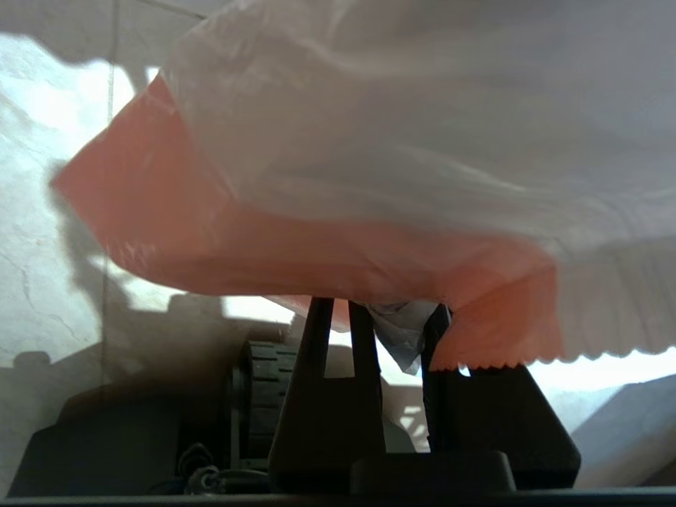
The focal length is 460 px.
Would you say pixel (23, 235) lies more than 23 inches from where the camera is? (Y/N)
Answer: N.
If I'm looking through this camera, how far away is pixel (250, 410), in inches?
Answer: 16.8 inches.
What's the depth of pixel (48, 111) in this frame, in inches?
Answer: 13.1 inches.
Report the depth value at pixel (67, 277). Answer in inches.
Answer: 16.9 inches.
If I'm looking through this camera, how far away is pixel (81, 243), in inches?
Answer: 16.1 inches.
